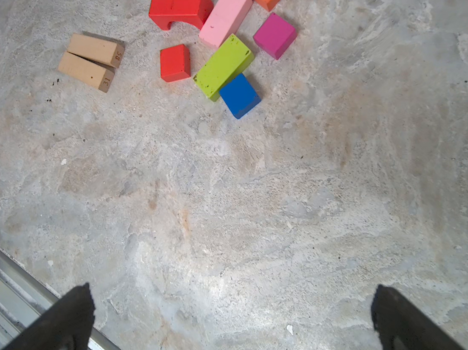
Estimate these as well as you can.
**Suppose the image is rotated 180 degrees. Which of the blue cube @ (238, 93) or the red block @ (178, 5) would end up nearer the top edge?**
the blue cube

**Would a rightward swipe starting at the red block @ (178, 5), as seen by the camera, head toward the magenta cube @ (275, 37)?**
yes

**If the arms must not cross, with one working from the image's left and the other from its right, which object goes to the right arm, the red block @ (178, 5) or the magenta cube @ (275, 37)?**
the magenta cube

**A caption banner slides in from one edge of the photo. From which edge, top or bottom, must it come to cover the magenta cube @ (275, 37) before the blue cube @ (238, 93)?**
top

